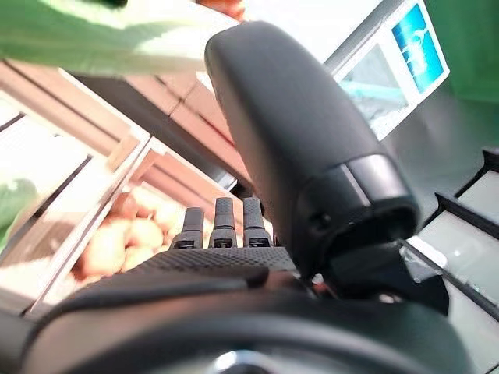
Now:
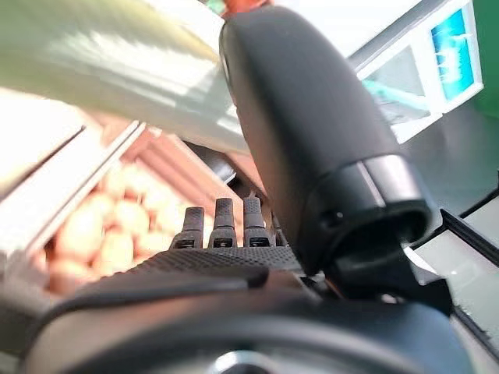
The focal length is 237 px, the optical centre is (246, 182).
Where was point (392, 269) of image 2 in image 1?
on the gripper
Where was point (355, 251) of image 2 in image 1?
on the gripper
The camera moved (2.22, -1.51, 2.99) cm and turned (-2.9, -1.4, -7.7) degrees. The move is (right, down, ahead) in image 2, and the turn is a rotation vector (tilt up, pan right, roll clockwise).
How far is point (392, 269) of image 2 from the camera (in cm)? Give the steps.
In image 1: it moves with the camera, so can't triangulate
Depth by eye ≈ 5.5 cm
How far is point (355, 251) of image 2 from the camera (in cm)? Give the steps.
In image 1: it moves with the camera, so can't triangulate
Depth by eye ≈ 5.8 cm
